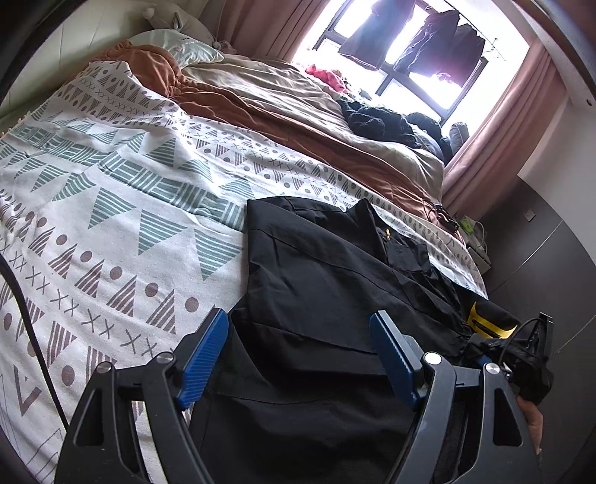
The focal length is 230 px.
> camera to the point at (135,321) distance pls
6.3 inches
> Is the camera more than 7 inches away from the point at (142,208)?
Yep
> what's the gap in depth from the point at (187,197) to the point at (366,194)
11.5 inches
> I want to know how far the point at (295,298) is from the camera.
9.5 inches
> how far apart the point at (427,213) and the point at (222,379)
34.1 inches
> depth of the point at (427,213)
30.3 inches
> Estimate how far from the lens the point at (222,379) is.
6.0 inches
